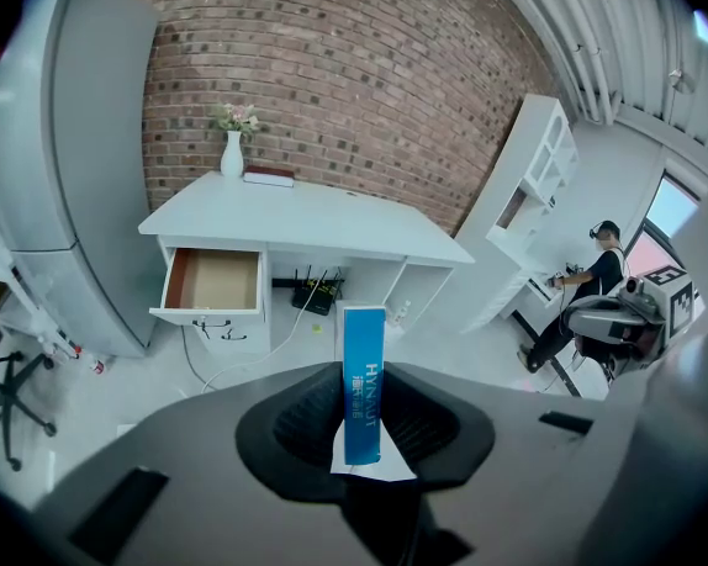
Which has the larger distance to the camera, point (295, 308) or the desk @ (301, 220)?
Point (295, 308)

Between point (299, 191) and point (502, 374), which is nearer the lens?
Point (299, 191)

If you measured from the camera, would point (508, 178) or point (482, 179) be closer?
Point (508, 178)

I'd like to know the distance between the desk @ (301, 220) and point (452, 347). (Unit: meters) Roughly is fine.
1.5 meters

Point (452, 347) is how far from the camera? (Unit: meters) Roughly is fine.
1.4 meters

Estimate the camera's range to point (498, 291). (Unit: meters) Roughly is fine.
1.2 meters

